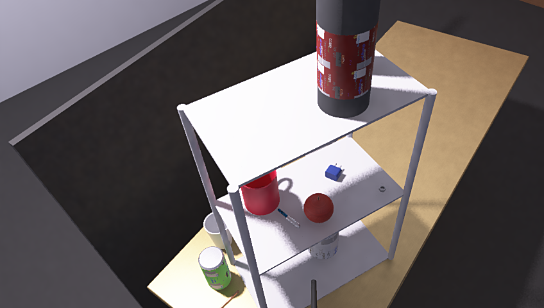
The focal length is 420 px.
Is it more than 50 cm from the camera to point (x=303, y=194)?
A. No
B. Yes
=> B
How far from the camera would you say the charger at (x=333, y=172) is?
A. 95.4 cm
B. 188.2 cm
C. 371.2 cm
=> A
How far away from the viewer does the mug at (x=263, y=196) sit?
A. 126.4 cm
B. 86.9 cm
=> B
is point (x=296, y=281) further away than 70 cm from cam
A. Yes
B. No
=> A
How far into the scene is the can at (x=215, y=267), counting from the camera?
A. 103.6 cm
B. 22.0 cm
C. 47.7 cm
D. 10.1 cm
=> A
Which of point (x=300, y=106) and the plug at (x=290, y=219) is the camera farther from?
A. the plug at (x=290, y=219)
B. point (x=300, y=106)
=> A
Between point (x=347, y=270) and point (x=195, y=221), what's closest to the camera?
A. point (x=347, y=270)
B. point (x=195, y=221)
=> A
